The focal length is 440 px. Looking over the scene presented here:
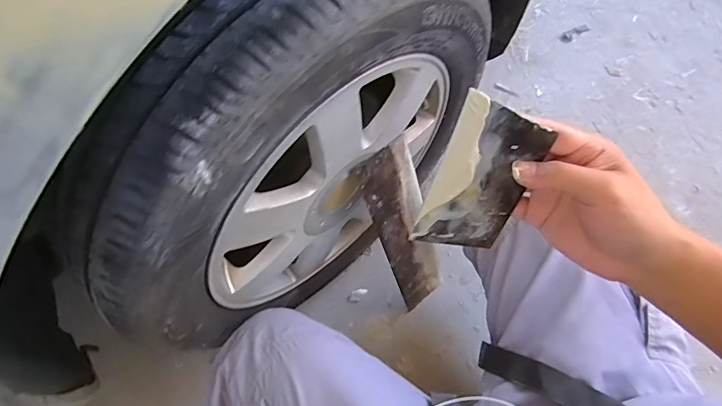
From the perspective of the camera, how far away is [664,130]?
0.937m

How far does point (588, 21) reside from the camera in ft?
3.391

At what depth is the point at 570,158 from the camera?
0.315 m

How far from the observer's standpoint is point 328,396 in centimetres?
48.1

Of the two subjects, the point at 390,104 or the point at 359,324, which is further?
the point at 359,324

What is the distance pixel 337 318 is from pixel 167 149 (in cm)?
56.1

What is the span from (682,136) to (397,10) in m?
0.856

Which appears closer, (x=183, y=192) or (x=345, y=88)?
(x=183, y=192)

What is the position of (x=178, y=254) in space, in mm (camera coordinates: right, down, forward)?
(-155, 43, 372)

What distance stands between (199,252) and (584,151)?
0.331 meters

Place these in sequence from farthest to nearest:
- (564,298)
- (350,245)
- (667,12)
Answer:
(667,12)
(350,245)
(564,298)

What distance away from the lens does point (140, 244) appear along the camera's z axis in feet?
1.145

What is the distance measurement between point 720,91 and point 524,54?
0.427 meters

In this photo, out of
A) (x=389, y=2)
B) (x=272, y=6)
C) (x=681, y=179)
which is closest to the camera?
(x=272, y=6)

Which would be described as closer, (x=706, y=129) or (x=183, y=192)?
(x=183, y=192)

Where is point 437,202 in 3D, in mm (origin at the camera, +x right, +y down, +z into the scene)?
(59, 0, 338)

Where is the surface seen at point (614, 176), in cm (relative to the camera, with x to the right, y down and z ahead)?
(16.8, -1.8, 29.1)

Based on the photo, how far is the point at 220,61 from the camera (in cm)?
31.4

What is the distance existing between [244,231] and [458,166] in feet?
0.811

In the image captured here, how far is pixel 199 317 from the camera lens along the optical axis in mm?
499

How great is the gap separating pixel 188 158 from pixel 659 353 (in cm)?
49.6

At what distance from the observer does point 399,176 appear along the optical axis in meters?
0.613

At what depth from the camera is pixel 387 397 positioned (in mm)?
508
